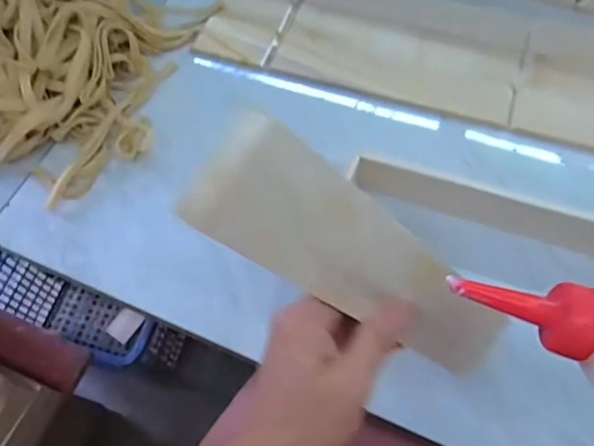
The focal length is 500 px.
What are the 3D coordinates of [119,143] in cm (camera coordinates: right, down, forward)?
(-18.8, -8.5, 52.9)

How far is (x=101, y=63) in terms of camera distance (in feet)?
1.76

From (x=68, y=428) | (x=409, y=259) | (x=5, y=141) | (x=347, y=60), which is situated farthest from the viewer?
(x=68, y=428)

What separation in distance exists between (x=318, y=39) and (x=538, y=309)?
0.47m

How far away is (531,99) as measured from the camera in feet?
1.82

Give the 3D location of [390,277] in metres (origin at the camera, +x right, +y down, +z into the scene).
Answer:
(0.054, 0.031, 0.285)

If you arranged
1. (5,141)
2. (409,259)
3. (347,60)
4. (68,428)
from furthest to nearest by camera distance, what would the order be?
(68,428) > (347,60) > (5,141) > (409,259)

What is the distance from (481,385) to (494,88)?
32.7 centimetres

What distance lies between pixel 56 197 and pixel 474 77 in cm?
47.2

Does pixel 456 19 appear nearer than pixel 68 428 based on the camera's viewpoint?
Yes

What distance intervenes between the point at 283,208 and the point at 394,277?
0.10 m

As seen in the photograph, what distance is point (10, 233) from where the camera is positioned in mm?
496

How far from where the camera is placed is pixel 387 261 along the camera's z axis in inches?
11.03

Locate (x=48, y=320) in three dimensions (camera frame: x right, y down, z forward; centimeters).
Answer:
(-56.5, 22.2, 113.0)

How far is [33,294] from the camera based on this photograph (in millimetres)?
1074

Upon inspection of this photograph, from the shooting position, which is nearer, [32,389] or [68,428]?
[32,389]

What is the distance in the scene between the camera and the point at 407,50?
1.887ft

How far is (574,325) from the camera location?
190 mm

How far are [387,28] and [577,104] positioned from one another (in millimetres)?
229

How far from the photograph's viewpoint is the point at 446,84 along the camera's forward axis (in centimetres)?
56.3

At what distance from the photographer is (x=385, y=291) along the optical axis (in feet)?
0.92

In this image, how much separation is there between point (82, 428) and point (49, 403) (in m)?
0.41
